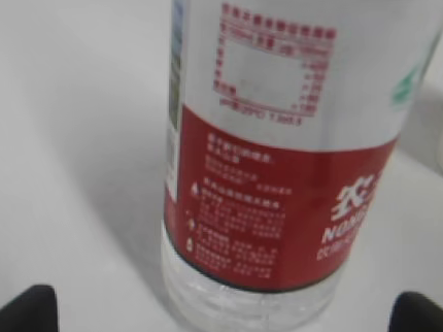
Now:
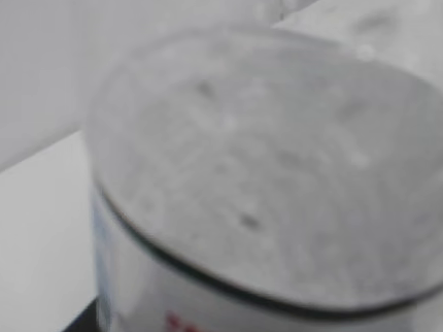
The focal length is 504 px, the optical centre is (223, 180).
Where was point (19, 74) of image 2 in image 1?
out of view
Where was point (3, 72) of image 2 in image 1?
out of view
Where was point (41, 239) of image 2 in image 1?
out of view
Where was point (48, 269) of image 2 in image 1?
out of view
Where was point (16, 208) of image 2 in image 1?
out of view
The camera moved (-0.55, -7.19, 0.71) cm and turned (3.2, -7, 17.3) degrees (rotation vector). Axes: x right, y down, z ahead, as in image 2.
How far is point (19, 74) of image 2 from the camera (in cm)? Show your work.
In image 1: out of view, so can't triangulate
Depth by eye ~ 39.2 cm
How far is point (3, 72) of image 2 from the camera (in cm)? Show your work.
In image 1: out of view, so can't triangulate
Depth by eye ~ 38.5 cm
